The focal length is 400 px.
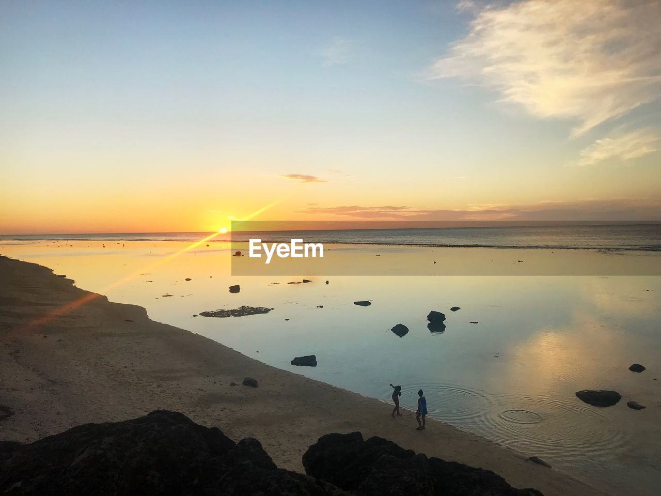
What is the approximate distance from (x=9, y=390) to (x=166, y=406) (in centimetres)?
659

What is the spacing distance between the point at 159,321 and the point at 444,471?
31.2m

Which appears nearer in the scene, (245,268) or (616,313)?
(616,313)

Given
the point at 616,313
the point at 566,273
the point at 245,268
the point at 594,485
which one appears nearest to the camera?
the point at 594,485

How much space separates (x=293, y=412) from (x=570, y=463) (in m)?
11.6

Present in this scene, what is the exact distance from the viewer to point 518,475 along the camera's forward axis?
1410 centimetres

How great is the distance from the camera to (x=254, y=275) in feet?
226

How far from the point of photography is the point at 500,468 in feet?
47.4

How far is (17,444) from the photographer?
940 centimetres

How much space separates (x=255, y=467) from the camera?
8.80 m

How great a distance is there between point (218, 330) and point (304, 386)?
1403 cm

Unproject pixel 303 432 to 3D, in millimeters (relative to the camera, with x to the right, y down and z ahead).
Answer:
(-1143, 7931, 17062)

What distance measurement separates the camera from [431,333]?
32.7m

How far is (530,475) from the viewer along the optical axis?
14.1 metres

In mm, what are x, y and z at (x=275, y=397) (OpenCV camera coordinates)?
(-2828, 7687, 20422)

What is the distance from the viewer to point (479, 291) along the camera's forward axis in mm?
50094

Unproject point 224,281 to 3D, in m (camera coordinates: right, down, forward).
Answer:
(-16.21, 5.09, 60.66)

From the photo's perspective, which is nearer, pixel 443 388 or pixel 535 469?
pixel 535 469

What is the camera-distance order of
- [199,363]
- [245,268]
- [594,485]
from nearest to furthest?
[594,485]
[199,363]
[245,268]

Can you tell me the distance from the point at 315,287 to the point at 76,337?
32155 mm

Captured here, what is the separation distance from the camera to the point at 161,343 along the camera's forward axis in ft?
90.9

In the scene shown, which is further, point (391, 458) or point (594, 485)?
point (594, 485)

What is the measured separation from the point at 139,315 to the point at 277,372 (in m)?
18.7
